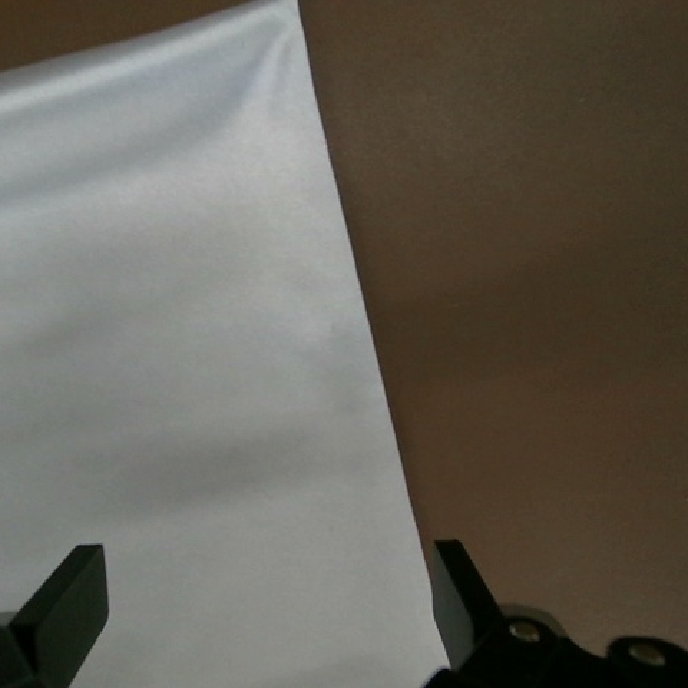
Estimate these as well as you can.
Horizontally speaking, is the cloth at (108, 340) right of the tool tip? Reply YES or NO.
NO
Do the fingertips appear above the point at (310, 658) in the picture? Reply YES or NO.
YES.
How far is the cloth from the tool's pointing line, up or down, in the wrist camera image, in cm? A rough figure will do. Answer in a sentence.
Offset is 5 centimetres up.
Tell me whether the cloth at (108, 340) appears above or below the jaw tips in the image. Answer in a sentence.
In the image, the cloth at (108, 340) is above the jaw tips.
